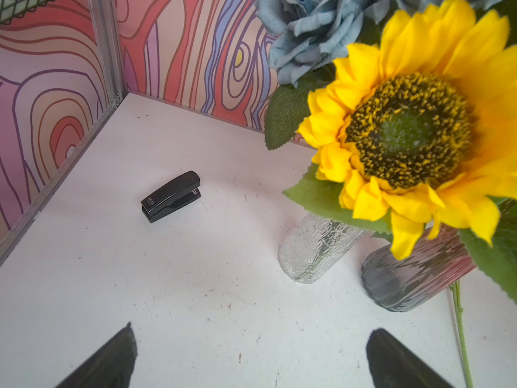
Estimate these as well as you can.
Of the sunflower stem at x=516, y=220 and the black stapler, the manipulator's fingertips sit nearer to the sunflower stem.
